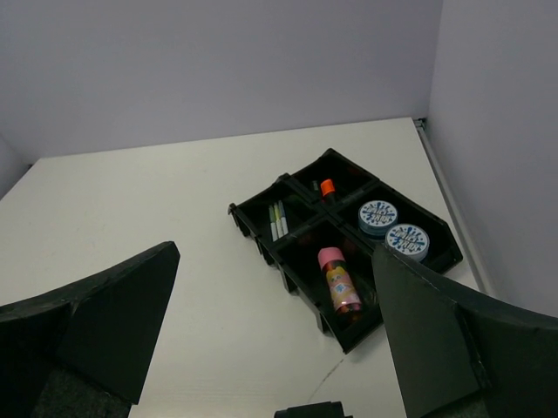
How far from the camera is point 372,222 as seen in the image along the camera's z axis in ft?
1.807

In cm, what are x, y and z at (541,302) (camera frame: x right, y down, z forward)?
(33.9, 12.8, 45.0)

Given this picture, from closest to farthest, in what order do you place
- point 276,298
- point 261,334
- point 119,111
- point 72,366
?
point 72,366, point 261,334, point 276,298, point 119,111

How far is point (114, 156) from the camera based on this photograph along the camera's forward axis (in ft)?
3.179

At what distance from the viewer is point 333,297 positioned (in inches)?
19.91

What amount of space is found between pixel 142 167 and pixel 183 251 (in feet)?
1.151

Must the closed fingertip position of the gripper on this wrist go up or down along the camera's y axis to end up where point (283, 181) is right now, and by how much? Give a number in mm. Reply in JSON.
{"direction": "up", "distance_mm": 67}

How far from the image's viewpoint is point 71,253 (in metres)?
0.716

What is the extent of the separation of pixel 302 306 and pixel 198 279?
19.8 cm

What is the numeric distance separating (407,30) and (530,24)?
13.91 inches

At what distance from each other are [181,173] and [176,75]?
0.242 metres

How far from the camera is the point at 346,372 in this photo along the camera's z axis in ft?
1.527

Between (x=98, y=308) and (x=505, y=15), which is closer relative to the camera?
(x=98, y=308)

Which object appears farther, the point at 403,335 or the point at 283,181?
the point at 283,181

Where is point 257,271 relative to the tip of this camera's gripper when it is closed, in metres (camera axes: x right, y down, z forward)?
(-0.046, 0.096, 0.461)

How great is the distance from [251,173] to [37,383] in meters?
0.753

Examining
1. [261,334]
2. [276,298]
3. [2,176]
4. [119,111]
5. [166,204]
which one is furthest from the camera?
[2,176]

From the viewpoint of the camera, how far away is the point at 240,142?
0.915 metres

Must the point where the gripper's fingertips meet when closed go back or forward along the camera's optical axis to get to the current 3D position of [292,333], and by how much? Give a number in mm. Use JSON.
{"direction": "forward", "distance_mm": 370}

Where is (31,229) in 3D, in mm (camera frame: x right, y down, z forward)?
(-599, 54, 795)

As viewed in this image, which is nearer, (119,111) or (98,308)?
(98,308)

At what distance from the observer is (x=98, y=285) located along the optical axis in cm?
9.3

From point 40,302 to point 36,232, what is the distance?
87.6 cm

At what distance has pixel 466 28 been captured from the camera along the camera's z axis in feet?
1.970

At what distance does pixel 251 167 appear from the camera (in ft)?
2.720

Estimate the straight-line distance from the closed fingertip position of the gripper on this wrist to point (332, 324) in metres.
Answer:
0.340

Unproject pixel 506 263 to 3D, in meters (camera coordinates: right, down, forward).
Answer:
(0.343, 0.089, 0.527)
